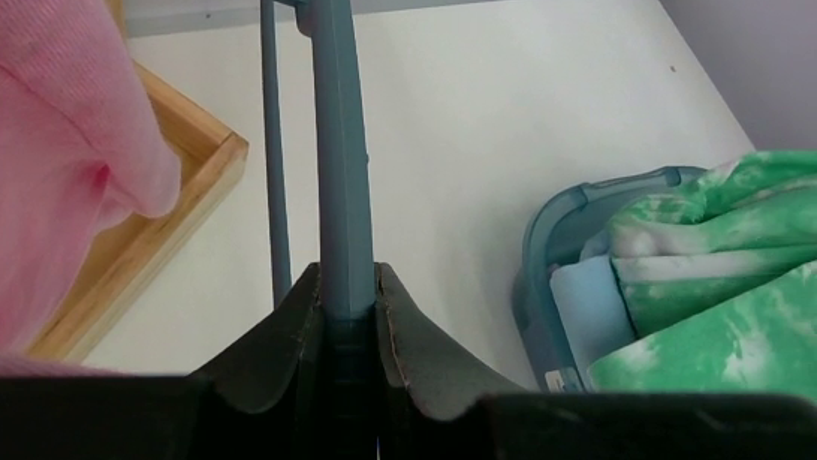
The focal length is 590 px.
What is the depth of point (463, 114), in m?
0.560
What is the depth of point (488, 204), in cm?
52.2
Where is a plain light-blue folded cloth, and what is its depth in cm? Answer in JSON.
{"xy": [581, 307], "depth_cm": 37.3}
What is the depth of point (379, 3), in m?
0.598
